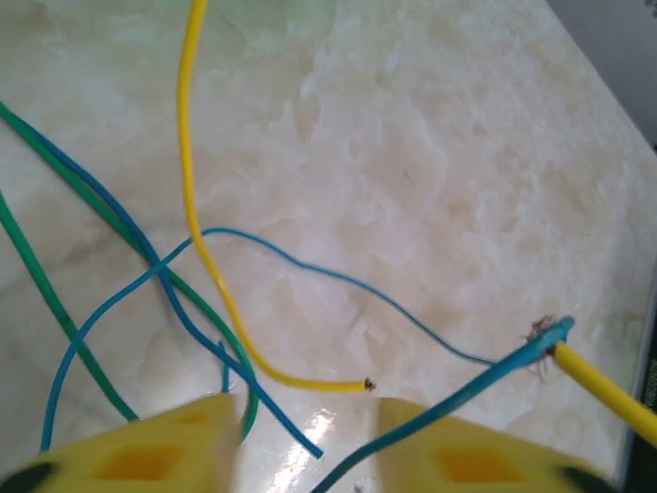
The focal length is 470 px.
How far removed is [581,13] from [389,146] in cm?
35.9

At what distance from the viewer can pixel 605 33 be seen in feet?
1.55

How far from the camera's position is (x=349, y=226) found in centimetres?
21.6

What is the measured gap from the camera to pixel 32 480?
58 millimetres

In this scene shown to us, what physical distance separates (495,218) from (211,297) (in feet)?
0.60

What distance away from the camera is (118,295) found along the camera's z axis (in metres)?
0.15

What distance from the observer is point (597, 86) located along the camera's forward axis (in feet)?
1.38

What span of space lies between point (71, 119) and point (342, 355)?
138 mm

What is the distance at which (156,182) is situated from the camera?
0.560 feet

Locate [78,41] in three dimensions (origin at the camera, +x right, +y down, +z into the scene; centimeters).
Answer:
(-9.5, -7.8, 16.9)

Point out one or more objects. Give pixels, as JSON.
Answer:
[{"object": "cables", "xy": [158, 270]}]

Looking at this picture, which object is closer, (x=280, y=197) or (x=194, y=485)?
(x=194, y=485)

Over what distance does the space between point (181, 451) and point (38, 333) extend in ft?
0.31

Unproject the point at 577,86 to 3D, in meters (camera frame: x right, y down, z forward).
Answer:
(0.208, -0.134, 0.397)

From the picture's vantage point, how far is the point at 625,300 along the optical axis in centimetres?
33.6

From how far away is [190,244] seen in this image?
171 mm

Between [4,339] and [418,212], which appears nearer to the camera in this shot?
[4,339]
